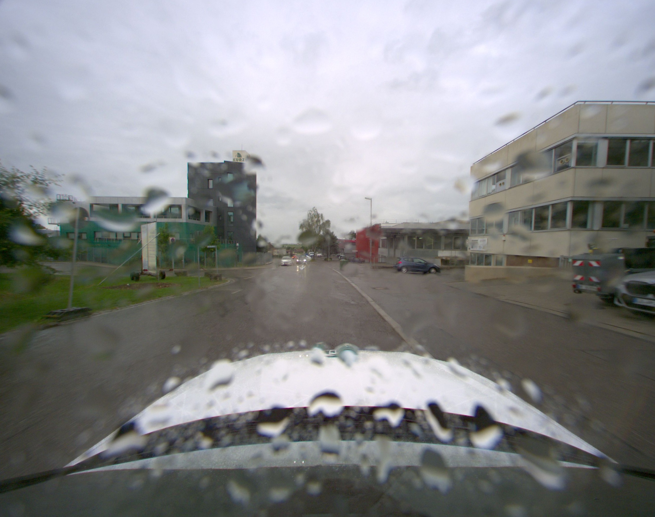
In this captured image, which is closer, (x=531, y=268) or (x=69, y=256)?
(x=69, y=256)

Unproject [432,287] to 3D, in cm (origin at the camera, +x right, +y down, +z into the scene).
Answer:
(453, 137, 1104)

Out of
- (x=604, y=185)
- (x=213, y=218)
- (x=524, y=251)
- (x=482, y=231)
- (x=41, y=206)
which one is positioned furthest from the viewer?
(x=213, y=218)

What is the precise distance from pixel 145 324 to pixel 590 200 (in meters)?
20.5

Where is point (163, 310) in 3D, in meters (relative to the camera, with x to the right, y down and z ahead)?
(-5.06, 1.58, 7.35)

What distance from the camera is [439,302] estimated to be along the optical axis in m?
7.66

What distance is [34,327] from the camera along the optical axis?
5752 millimetres

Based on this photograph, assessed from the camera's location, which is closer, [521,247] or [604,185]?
[604,185]

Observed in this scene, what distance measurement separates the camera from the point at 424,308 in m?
6.89

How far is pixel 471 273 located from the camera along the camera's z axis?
13.4 metres

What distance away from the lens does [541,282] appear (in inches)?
442

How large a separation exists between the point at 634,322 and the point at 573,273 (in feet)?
8.68

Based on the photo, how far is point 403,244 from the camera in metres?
36.0

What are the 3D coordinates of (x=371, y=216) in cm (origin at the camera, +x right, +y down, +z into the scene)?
(454, -464, 2850)

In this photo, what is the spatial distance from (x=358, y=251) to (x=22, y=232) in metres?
65.7

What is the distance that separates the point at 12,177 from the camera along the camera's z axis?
21.6 ft

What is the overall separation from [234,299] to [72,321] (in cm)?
412

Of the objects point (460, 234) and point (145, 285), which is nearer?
point (145, 285)

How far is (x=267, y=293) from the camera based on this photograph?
10.4m

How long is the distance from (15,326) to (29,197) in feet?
11.8

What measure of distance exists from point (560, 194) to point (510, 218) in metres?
4.29

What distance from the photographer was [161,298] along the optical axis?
32.5 feet

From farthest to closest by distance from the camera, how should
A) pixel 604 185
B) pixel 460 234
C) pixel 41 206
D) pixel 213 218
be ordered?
pixel 213 218 → pixel 460 234 → pixel 604 185 → pixel 41 206
